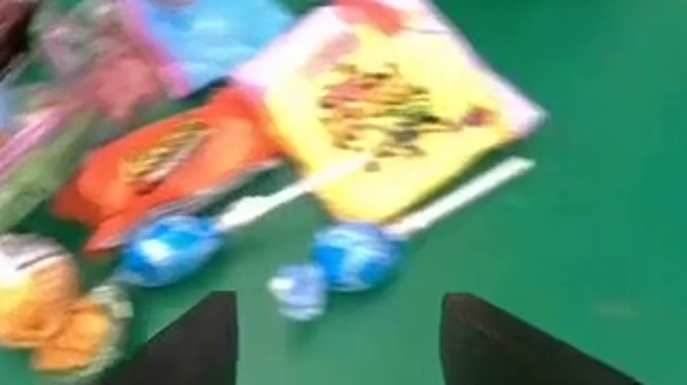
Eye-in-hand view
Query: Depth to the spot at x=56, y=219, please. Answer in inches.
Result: 8.3 inches
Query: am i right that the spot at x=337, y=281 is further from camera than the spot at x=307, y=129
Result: nope
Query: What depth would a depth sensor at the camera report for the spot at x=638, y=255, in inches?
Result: 8.5 inches
